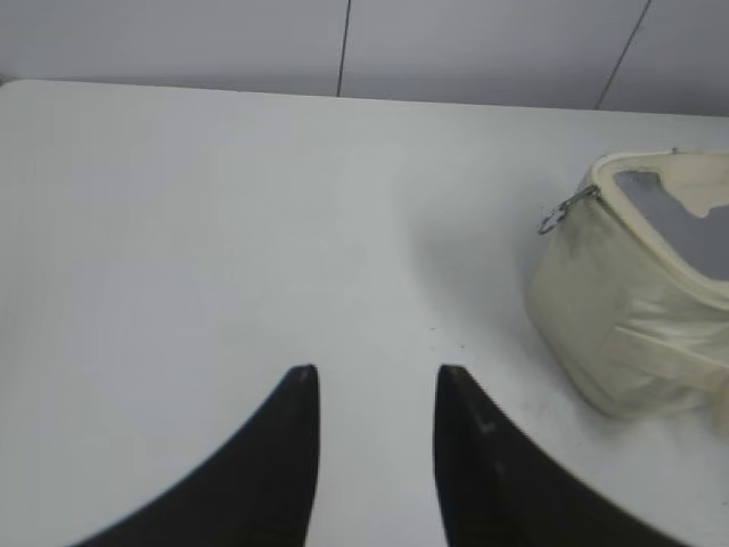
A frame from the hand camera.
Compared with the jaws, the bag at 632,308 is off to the right.
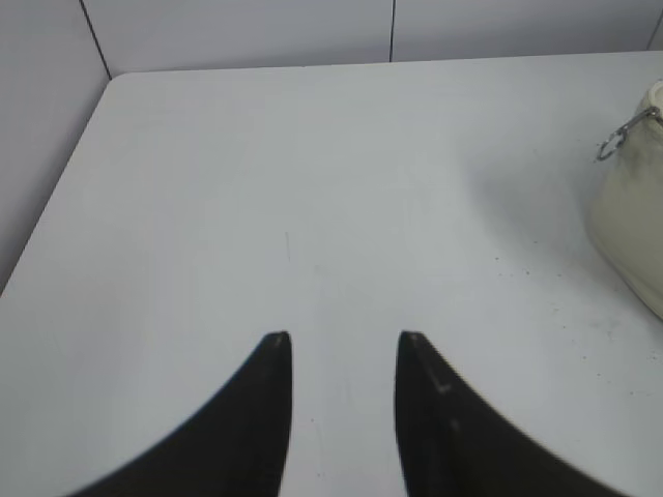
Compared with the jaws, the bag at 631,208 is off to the right.
